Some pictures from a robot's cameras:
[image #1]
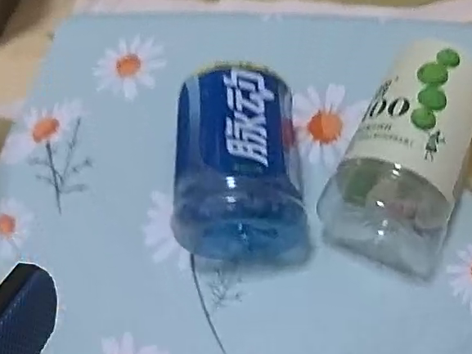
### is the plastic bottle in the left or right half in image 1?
right

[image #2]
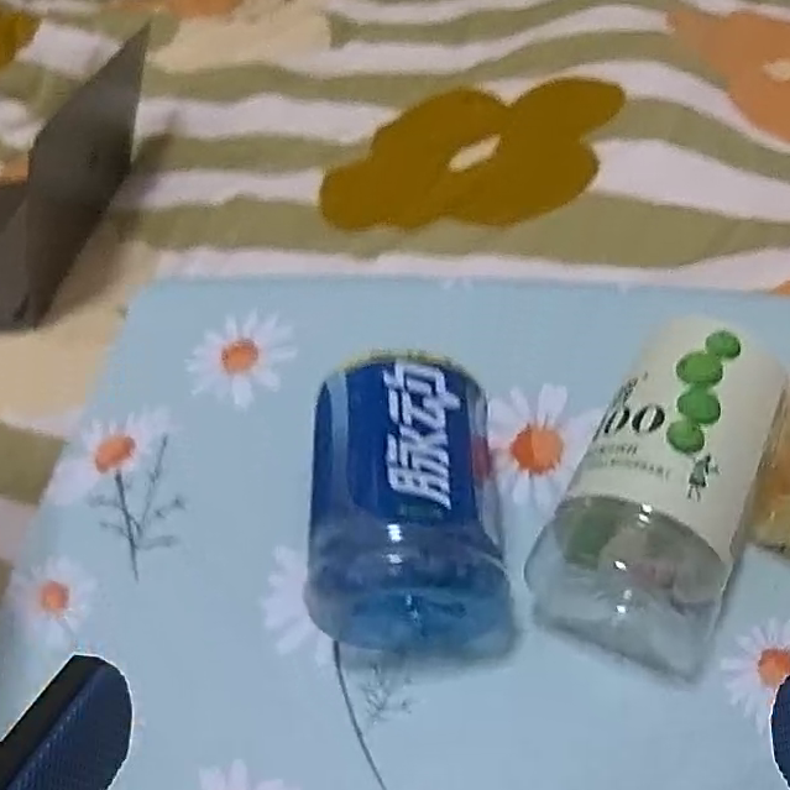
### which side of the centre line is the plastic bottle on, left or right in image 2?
right

